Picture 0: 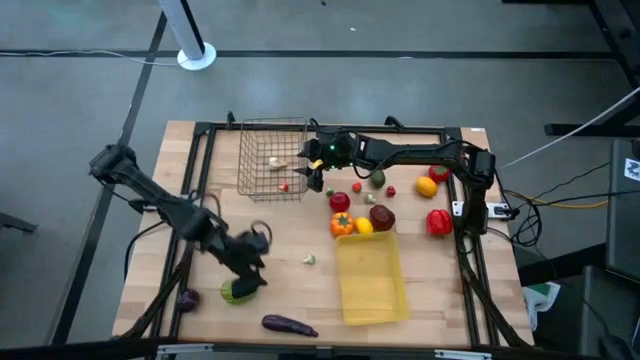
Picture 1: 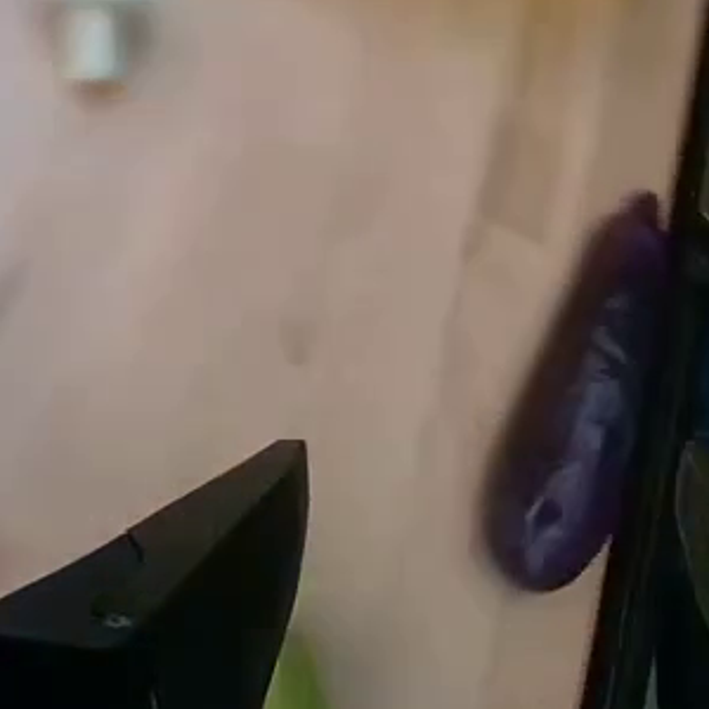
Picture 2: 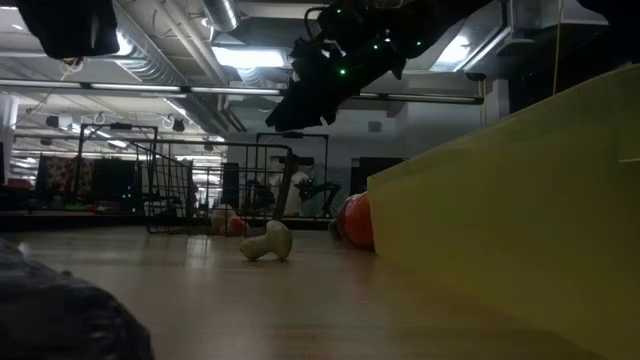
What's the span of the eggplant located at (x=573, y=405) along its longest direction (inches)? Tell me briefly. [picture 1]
Around 6 inches long.
